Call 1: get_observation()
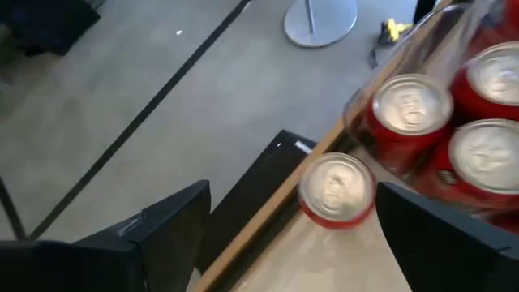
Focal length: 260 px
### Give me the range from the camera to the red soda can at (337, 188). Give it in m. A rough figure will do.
0.2

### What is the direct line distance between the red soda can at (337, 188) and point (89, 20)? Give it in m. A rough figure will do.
2.7

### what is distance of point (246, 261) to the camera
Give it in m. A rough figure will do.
0.3

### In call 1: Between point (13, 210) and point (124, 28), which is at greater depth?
point (124, 28)

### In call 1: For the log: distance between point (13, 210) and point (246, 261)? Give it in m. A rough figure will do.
2.2

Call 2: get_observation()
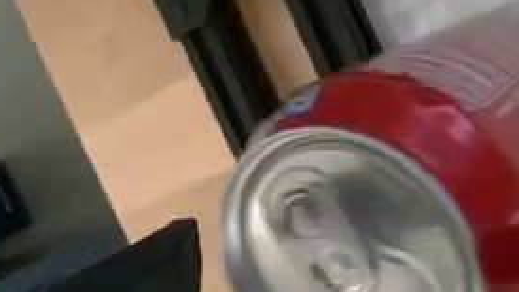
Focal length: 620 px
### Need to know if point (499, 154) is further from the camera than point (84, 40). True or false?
false

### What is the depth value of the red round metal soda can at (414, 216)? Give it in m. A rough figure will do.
0.1

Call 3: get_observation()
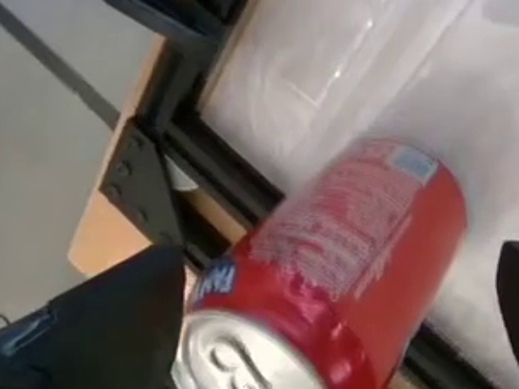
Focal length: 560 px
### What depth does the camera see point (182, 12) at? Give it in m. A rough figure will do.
0.2

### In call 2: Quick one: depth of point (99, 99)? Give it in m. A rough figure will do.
0.3

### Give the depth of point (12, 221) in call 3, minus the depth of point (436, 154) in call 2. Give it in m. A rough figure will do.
2.1

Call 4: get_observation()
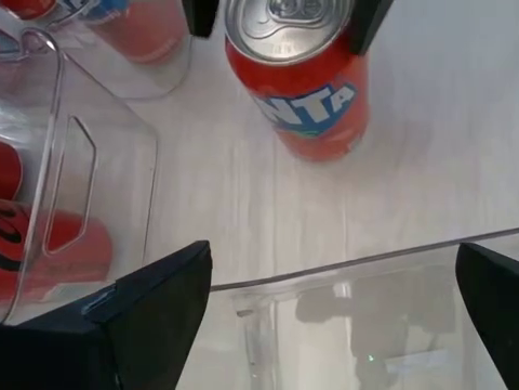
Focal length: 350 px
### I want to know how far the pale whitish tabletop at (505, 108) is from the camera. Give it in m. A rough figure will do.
0.2

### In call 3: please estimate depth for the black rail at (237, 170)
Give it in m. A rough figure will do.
0.3

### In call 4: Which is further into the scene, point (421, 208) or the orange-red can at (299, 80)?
point (421, 208)

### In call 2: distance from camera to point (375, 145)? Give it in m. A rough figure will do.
0.1

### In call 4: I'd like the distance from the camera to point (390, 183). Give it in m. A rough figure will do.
0.2

